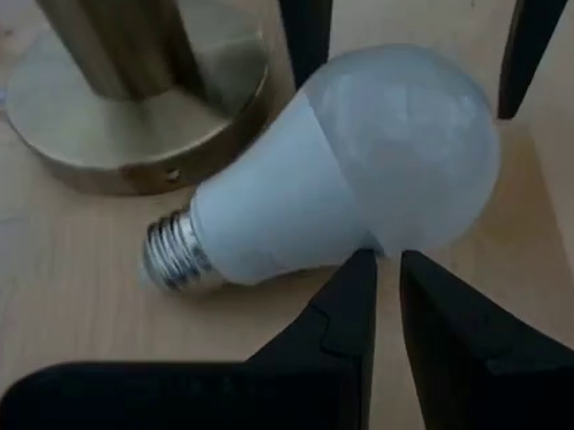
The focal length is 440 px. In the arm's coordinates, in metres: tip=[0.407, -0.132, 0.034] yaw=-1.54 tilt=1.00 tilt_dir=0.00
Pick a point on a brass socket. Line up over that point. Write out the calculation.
Brass socket: at (139, 73)
Spot straight below the gripper: (372, 315)
Gap right in the image ≈ -0.083 m
Gap up in the image ≈ 0.075 m
Image right, in the arm's axes = (cos(yaw), sin(yaw)) = (cos(-1.54), sin(-1.54)) = (0.031, -1.000)
Image up, in the arm's axes = (-sin(yaw), cos(yaw)) = (1.000, 0.031)
Move = gap right * image right + gap up * image up = -0.083 * (0.031, -1.000) + 0.075 * (1.000, 0.031) = (0.072, 0.085) m
Goal = tip + move = (0.407, -0.132) + (0.072, 0.085) = (0.479, -0.047) m
Length of the move = sqrt(0.072^2 + 0.085^2) = 0.111 m
Lined up already (within 0.02 m)? 0.111 >= 0.02, so no
